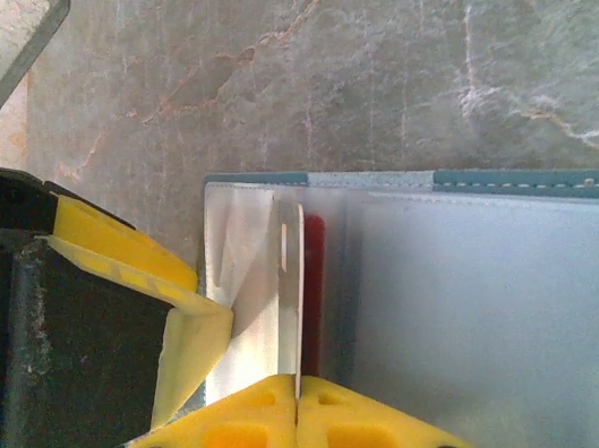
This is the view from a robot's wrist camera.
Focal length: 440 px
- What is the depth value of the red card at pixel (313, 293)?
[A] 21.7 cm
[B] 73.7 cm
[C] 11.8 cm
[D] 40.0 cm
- [C]
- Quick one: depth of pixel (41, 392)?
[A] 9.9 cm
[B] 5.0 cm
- [A]
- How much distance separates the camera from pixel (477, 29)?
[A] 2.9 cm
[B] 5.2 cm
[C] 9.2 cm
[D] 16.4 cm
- [C]
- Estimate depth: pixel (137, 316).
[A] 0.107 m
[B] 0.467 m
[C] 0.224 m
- [A]
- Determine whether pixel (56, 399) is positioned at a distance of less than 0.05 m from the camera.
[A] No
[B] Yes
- [A]
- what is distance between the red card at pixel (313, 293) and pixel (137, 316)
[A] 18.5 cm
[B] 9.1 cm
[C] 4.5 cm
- [C]
